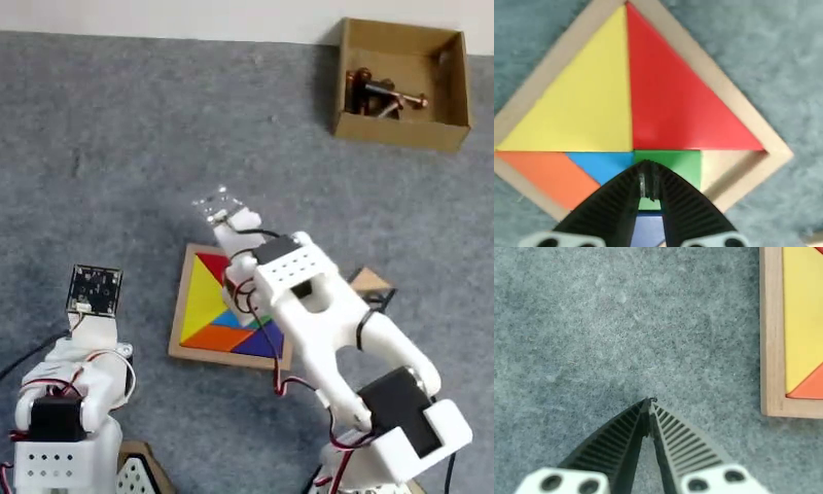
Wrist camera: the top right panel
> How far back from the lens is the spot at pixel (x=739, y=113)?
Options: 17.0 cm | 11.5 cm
11.5 cm
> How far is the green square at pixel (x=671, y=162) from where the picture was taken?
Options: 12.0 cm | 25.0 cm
12.0 cm
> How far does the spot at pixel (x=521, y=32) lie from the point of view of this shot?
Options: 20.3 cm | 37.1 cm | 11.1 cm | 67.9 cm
11.1 cm
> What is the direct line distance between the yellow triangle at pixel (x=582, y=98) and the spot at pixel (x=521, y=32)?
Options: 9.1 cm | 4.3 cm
4.3 cm
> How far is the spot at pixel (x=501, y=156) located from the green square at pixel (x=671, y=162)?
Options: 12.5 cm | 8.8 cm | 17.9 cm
8.8 cm
